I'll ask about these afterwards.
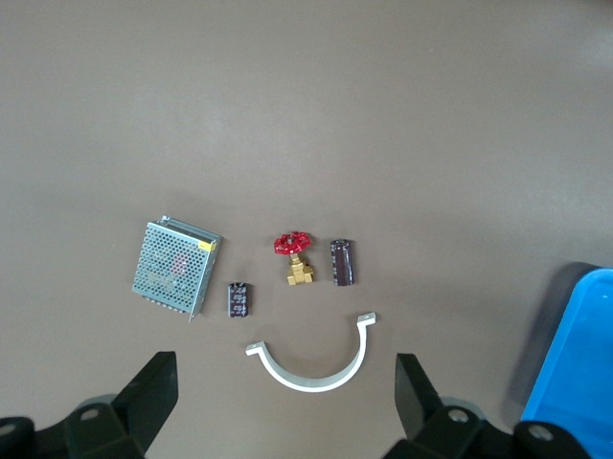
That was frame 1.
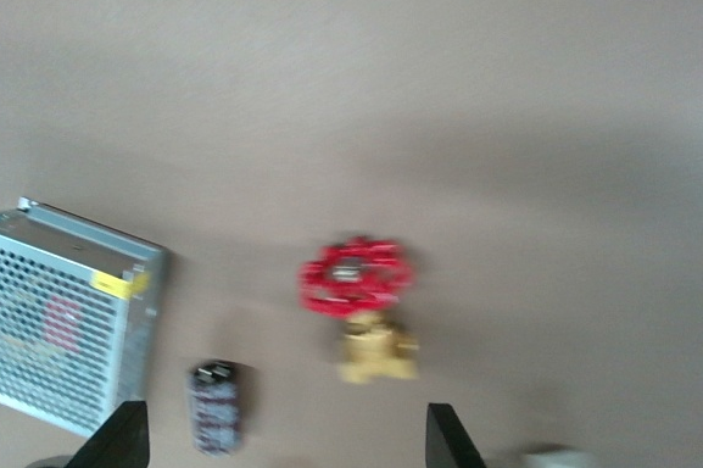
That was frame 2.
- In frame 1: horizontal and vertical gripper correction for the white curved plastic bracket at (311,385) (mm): right: 13, down: 199
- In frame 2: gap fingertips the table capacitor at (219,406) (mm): 111
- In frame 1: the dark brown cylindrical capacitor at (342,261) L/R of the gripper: right
